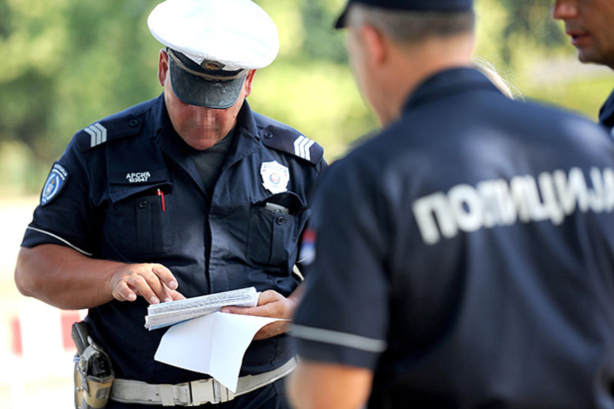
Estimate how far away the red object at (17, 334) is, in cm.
1171.9
